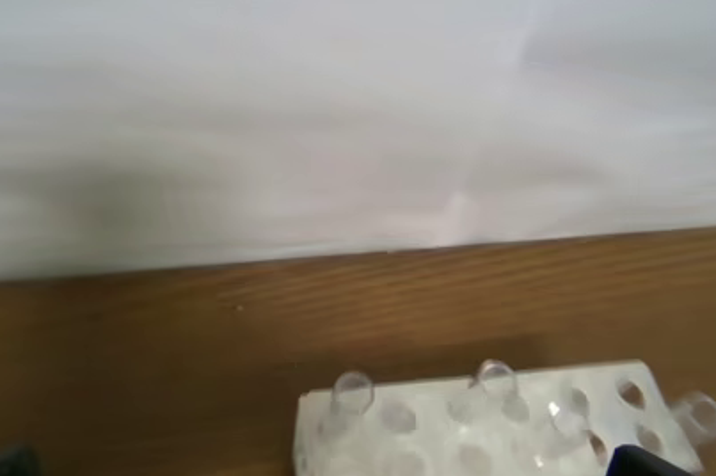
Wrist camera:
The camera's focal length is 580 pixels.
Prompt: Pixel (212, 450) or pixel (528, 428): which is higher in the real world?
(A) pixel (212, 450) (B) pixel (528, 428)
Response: B

